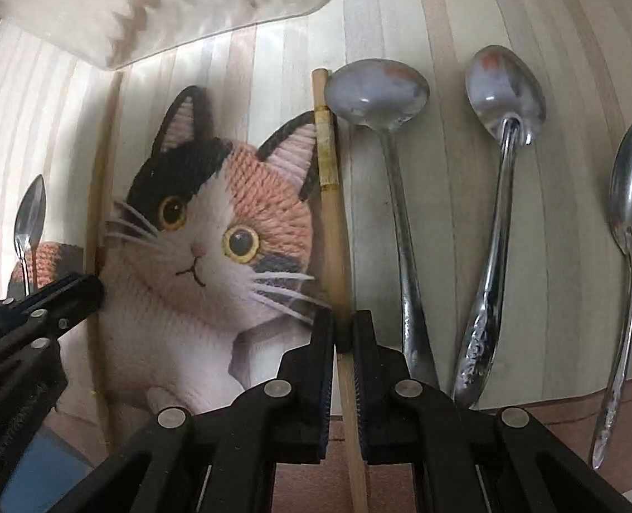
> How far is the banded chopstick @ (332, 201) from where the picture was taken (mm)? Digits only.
130
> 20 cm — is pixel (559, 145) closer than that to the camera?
yes
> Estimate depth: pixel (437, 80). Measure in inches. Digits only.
4.9
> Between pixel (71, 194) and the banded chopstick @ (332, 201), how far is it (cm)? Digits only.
15.8
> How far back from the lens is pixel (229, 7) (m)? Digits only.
0.127
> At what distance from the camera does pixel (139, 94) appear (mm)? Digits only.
158
